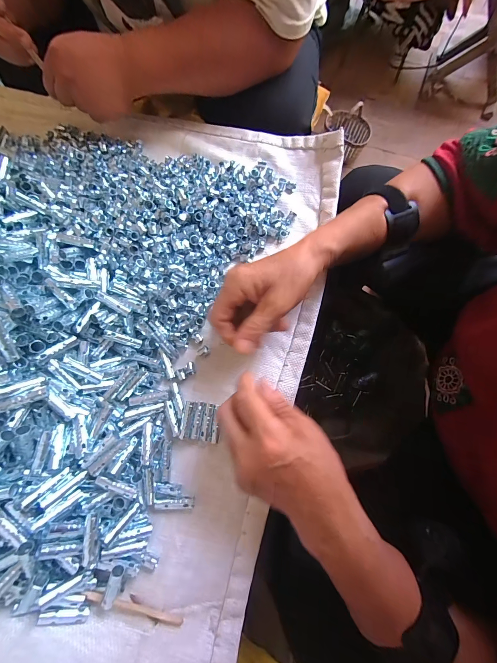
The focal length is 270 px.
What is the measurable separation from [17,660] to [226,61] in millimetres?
638

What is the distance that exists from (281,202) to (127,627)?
0.486 meters

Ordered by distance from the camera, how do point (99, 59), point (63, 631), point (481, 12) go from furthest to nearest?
1. point (481, 12)
2. point (99, 59)
3. point (63, 631)

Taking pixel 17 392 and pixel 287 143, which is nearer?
pixel 17 392

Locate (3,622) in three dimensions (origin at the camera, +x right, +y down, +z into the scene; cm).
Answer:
(-20.0, 23.7, 22.4)

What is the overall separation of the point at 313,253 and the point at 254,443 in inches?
6.76

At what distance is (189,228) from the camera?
32.7 cm

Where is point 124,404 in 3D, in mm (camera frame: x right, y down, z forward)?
(-133, 79, 294)

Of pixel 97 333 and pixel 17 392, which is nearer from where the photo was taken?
pixel 17 392

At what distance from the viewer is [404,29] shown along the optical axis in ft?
3.034

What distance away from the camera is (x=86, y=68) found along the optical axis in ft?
1.078

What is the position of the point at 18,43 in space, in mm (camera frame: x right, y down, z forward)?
(-285, -358, 341)

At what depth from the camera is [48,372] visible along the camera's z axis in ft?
0.860

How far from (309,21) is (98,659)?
0.725 metres

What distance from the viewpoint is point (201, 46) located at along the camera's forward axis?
0.342 metres

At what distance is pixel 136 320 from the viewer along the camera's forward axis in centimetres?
30.4

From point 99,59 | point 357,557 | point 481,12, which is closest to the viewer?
point 357,557

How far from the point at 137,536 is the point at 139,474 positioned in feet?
0.176

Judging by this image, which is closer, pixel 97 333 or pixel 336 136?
pixel 97 333

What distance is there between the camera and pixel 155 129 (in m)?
0.422

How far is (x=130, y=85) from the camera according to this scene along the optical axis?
0.356m

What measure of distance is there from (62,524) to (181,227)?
30.9 centimetres

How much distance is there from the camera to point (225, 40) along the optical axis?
0.339m
